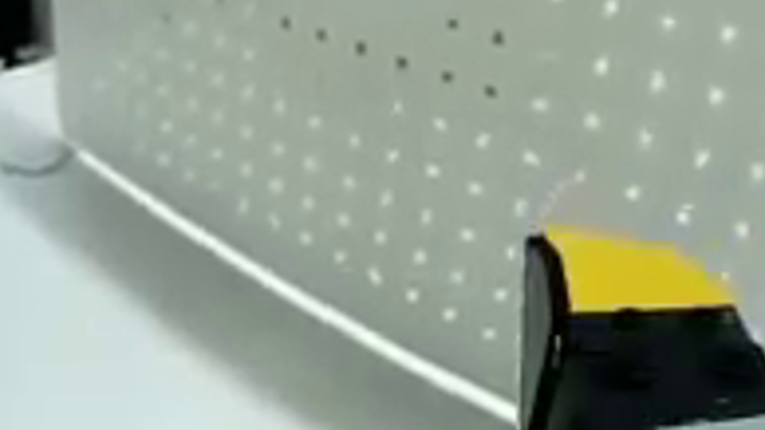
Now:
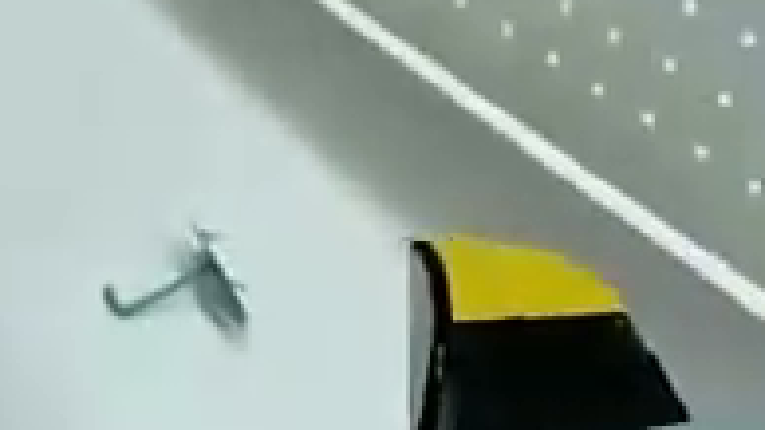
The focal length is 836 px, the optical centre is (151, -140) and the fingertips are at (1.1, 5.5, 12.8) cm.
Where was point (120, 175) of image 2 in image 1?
[71, 397]
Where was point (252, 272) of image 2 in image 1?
out of view
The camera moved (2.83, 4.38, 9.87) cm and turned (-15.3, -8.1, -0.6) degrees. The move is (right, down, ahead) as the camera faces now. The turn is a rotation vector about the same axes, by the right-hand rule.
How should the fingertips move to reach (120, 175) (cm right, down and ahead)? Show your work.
Match in image 1: (71, 397)
Lens distortion: too large to triangulate
Estimated depth ≈ 32.4 cm
Right of the camera ≈ -1.3 cm
Down from the camera ≈ 12.8 cm
Offset = (right, down, depth) − fingertips = (-1.3, 12.8, 32.4) − (1.1, 5.5, 12.8) = (-2.4, 7.3, 19.6) cm
Between the fingers? no
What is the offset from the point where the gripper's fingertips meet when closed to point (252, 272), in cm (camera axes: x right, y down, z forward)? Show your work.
Match in image 1: out of view, so can't triangulate
Estimated depth ≈ 27.5 cm
Right of the camera ≈ 3.7 cm
Down from the camera ≈ 14.9 cm
Offset = (right, down, depth) − fingertips = (3.7, 14.9, 27.5) − (1.1, 5.5, 12.8) = (2.6, 9.4, 14.7) cm
Between the fingers? no
